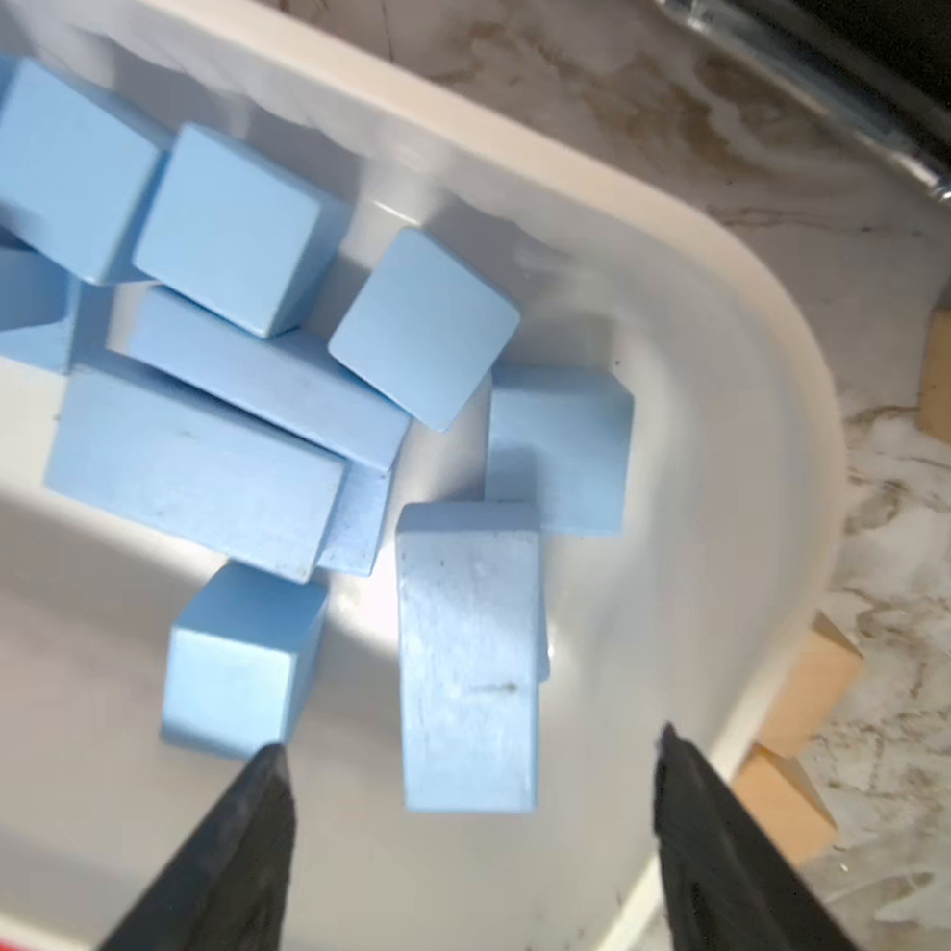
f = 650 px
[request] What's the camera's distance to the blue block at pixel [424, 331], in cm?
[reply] The camera is 13.3 cm from the blue block at pixel [424, 331].
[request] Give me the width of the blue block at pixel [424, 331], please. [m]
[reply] That'd be about 0.030 m.
